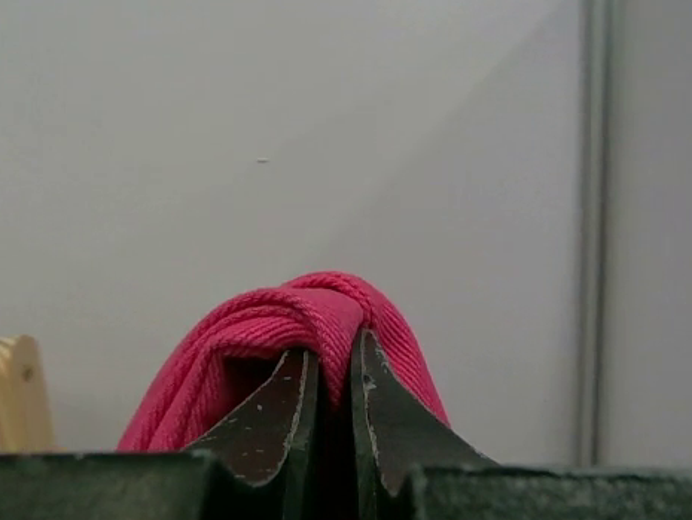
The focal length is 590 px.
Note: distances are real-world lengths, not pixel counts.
Operator: What's the length of the vector from pixel (231, 318) to pixel (677, 209)? No need to be exact.
Robot: About 20 inches
Operator: What's the length of the vector from pixel (668, 261) to pixel (140, 274)? No need to be exact.
Robot: About 22 inches
Operator: What's the length of the vector from pixel (91, 85) to pixel (252, 258)? No need to be exact.
Robot: About 10 inches
Operator: which is deeper pixel (252, 258) or pixel (231, 318)
Robot: Pixel (252, 258)
Operator: Find the difference in distance from the camera, pixel (84, 377) versus pixel (677, 209). No need to be exact.
Robot: About 8 inches
